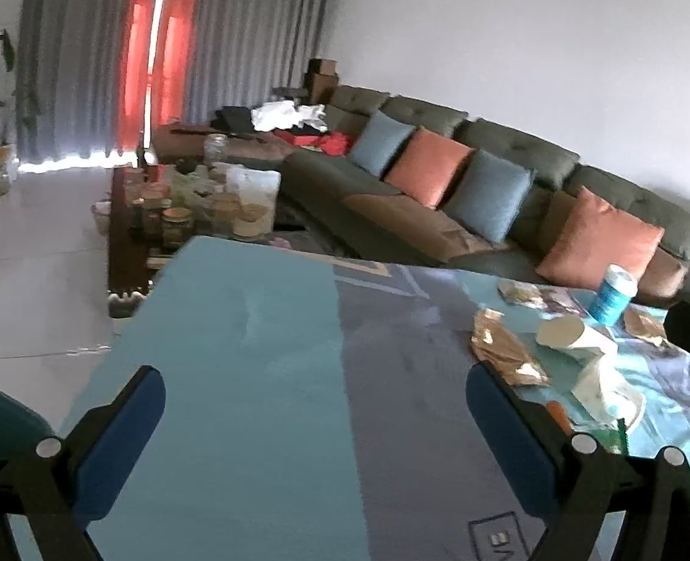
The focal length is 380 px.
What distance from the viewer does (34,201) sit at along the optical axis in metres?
2.00

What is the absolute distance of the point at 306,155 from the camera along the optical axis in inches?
89.93

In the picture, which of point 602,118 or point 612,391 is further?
point 602,118

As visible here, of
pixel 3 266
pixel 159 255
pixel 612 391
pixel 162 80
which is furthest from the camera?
pixel 162 80

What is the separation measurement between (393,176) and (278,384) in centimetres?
195.4

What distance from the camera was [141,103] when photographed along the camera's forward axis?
9.270ft

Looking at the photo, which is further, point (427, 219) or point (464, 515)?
point (427, 219)

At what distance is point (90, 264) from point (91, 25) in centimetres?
248.7

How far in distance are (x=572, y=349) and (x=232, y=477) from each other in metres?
0.32

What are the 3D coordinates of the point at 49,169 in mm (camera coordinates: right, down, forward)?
(-2773, -1027, 2591)

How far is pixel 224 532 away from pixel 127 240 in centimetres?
107.9

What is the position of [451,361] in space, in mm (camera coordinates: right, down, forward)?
(100, 76, 335)

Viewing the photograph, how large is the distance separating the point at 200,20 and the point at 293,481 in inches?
148.86

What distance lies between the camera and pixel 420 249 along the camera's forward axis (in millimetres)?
1419

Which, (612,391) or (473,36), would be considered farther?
(473,36)

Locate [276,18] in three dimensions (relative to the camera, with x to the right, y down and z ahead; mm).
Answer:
(-631, -2606, 3016)

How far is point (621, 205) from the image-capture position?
1298mm

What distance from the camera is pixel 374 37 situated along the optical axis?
2802 millimetres

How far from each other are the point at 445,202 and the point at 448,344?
1.64m

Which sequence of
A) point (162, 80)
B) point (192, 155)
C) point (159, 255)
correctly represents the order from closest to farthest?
point (159, 255)
point (192, 155)
point (162, 80)

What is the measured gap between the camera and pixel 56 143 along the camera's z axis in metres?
2.54

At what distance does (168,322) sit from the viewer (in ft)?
0.99

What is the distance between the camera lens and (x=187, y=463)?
19.6 centimetres
